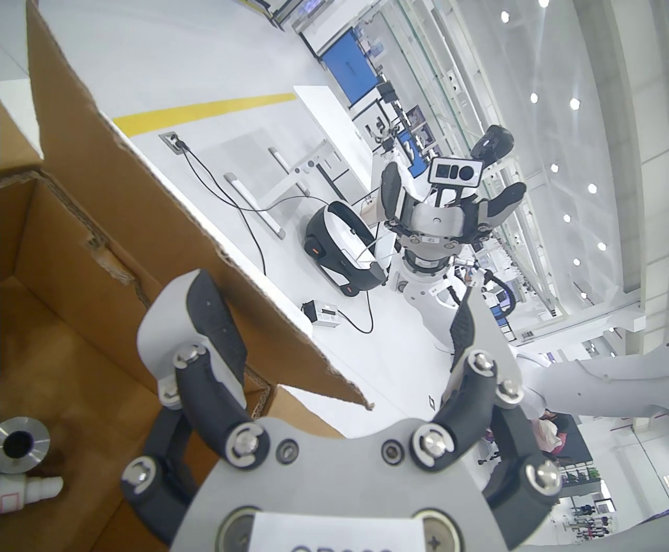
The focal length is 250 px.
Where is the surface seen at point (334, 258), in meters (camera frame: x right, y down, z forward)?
(-0.043, -0.127, 1.752)

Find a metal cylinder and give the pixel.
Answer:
[20, 443]

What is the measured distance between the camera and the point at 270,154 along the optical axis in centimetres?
203.1

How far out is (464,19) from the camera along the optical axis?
4439mm

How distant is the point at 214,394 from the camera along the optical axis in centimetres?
6.7

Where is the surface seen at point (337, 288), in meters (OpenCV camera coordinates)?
(-0.023, 0.096, 1.958)

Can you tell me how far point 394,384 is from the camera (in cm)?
203.6

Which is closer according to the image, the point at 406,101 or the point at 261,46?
the point at 261,46

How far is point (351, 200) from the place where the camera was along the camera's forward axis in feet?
9.783

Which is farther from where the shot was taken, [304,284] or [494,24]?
[494,24]

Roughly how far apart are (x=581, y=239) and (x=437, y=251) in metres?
8.025

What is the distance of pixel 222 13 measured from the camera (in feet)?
8.193

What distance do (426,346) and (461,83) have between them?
221.08 inches

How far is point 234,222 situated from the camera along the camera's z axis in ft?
4.437

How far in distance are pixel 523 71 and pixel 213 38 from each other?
5.979 metres

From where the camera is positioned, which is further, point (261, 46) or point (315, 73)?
point (315, 73)

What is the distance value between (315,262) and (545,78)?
6.213 m

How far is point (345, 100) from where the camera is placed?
535.6 cm
